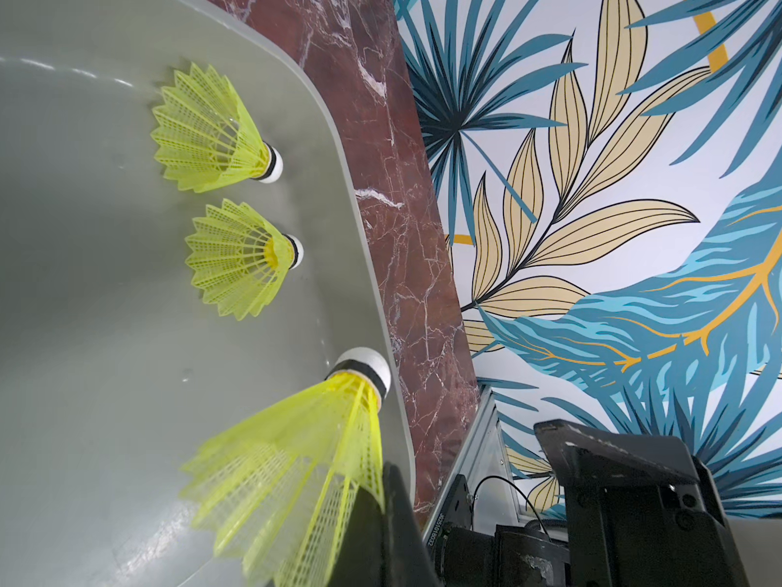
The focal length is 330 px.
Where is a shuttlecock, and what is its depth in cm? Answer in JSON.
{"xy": [212, 151], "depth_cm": 20.9}
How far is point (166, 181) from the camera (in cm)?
19.9
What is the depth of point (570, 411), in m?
0.602
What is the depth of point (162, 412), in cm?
18.3
